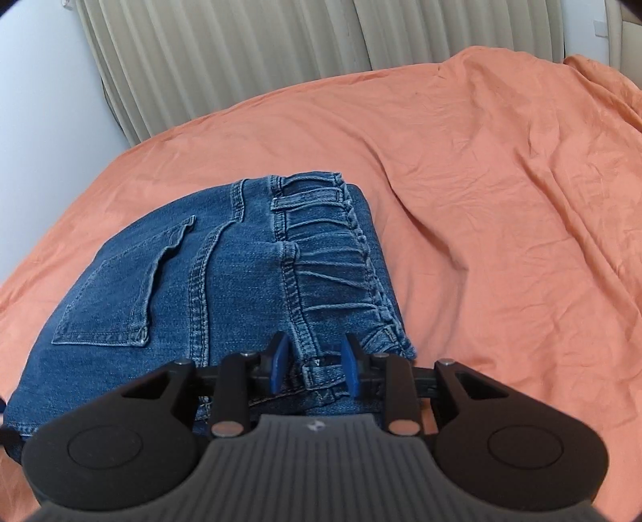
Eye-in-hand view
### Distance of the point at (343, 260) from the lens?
about 17.8 cm

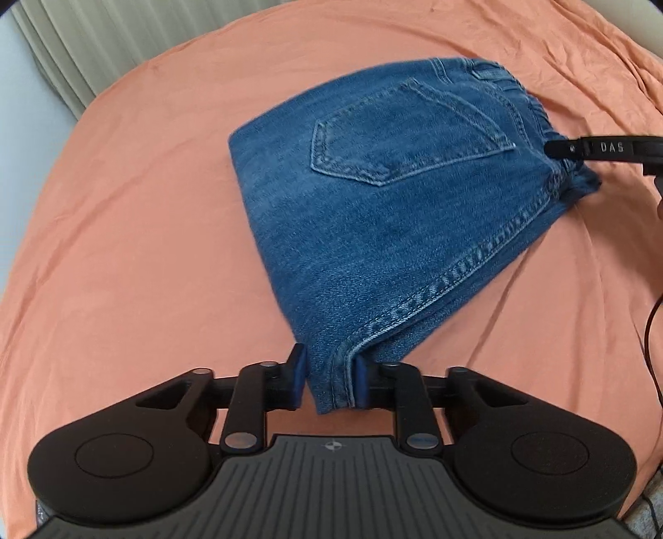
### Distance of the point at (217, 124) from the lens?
about 33.2 cm

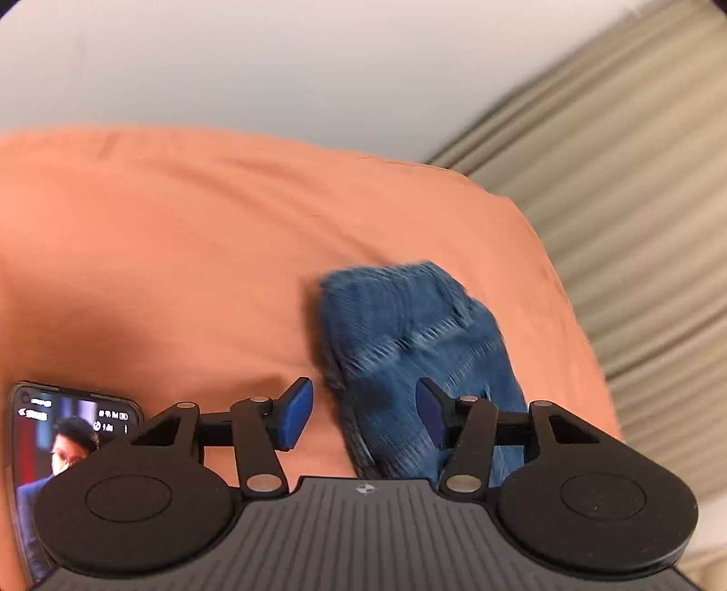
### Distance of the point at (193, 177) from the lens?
about 17.7 cm

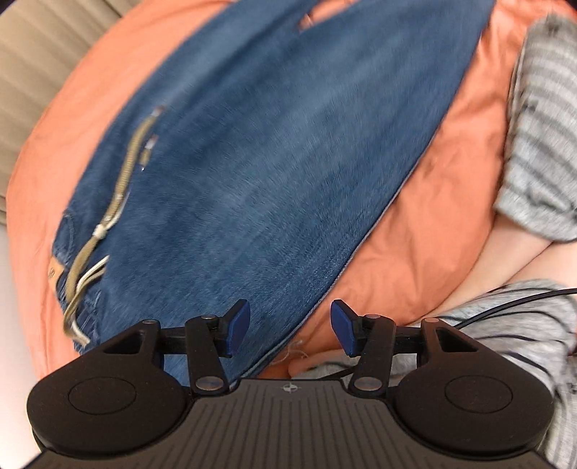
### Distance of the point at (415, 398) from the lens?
about 5.3 cm

